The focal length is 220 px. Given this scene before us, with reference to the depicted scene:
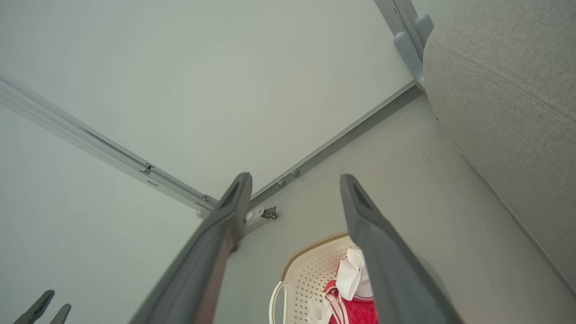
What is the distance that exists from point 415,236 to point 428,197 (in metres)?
0.102

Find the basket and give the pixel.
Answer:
(310, 270)

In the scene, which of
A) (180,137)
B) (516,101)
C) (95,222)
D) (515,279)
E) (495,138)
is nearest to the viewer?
(516,101)

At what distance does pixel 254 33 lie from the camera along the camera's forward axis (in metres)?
0.612

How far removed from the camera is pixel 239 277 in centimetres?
87.5

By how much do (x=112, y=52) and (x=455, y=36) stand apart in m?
0.829

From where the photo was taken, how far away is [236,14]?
58.2 cm

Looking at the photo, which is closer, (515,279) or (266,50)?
(515,279)

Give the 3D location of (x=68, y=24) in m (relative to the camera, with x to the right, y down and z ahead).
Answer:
(-0.604, -0.379, 0.571)

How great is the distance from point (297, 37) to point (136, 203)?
0.736 meters

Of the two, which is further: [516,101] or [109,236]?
[109,236]

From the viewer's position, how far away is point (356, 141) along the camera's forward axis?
2.747ft

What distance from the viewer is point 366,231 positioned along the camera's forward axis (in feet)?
0.263

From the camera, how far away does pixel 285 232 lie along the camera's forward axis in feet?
2.735

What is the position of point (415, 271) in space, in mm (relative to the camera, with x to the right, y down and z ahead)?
(36, 31, 62)

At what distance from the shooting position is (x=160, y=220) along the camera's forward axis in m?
0.762

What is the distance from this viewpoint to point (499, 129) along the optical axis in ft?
0.756

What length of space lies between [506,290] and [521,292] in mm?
20
